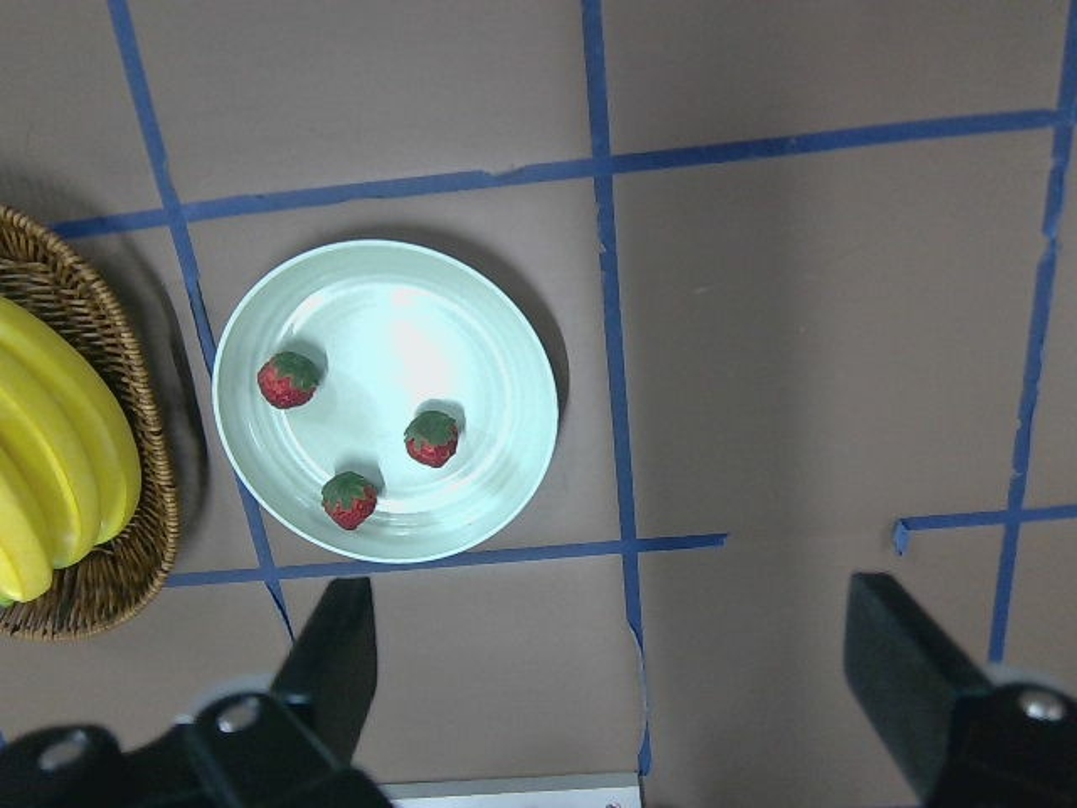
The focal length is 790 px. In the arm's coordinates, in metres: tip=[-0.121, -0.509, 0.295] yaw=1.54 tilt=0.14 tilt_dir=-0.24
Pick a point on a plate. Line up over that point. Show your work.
Plate: at (409, 335)
Going straight down, the gripper lands at: (597, 292)
Offset right in the picture ≈ -0.107 m
Offset up in the picture ≈ -0.022 m
Picture right, in the arm's axes = (cos(yaw), sin(yaw)) = (cos(1.54), sin(1.54)) = (0.031, 1.000)
Picture up, in the arm's axes = (-sin(yaw), cos(yaw)) = (-1.000, 0.031)
Move = offset right * picture right + offset up * picture up = -0.107 * (0.031, 1.000) + (-0.022) * (-1.000, 0.031) = (0.019, -0.108) m
New position = tip + move = (-0.121, -0.509) + (0.019, -0.108) = (-0.102, -0.617) m
Distance to move = sqrt(0.019^2 + (-0.108)^2) = 0.110 m
Lined up before the move (within 0.02 m)? 0.110 >= 0.02, so no
